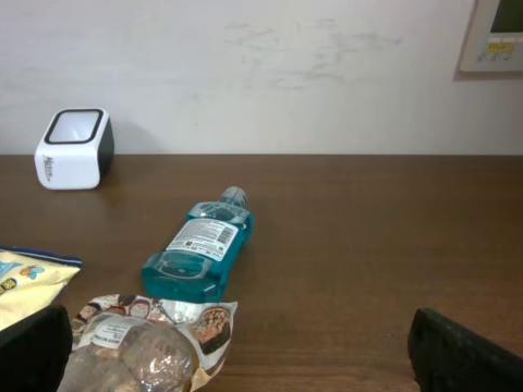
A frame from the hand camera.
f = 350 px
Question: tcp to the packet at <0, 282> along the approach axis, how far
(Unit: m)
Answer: I'd say 0.167m.

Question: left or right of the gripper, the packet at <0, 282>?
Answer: Left, I think.

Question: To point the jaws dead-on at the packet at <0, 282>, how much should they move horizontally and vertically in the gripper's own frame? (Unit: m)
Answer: You'd move 0.204m to the left and 0.121m down.

